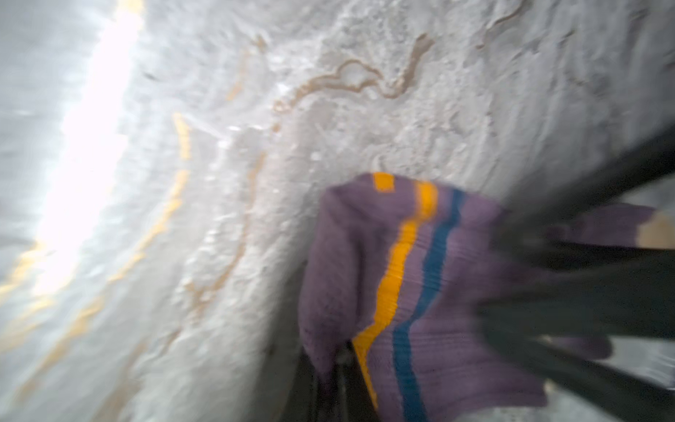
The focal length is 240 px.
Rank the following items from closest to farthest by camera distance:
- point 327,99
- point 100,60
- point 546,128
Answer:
point 100,60, point 327,99, point 546,128

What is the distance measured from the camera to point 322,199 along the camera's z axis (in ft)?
0.303

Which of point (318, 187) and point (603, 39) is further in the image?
point (603, 39)

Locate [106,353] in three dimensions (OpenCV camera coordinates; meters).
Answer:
(-0.068, 0.039, 0.069)

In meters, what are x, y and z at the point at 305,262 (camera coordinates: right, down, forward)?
(-0.013, 0.018, 0.093)

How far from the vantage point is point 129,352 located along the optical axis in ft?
0.234

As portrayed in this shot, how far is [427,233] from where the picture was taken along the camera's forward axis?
10.4 cm

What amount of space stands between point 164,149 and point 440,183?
0.362ft

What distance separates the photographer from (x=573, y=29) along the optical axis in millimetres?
148

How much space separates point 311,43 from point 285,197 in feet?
0.165

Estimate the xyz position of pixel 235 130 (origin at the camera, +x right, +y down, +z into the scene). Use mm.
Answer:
(-33, -24, 76)

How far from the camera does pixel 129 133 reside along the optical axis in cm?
6.4

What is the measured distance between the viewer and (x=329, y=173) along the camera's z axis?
9.2 centimetres

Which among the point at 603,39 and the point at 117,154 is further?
the point at 603,39

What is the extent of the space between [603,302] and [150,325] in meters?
0.118

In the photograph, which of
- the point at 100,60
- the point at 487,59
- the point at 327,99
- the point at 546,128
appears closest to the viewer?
the point at 100,60

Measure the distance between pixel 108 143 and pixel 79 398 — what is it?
0.069m

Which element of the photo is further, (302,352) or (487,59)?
(487,59)

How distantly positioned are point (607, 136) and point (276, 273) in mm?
243

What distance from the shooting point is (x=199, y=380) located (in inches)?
3.20

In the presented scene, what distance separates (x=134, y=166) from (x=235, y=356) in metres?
0.066

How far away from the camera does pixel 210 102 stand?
0.072m

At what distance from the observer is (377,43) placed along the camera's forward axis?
0.308ft
